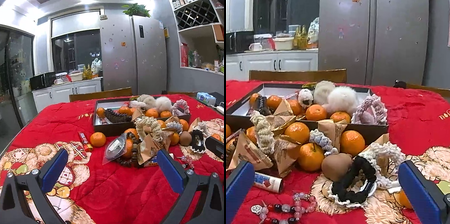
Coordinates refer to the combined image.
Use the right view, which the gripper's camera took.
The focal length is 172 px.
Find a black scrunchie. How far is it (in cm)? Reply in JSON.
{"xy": [351, 187], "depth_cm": 20.0}
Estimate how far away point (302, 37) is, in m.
1.69
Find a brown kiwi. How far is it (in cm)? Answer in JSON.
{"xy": [336, 166], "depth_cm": 20.8}
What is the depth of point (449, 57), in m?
0.93
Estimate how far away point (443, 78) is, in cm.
103.4
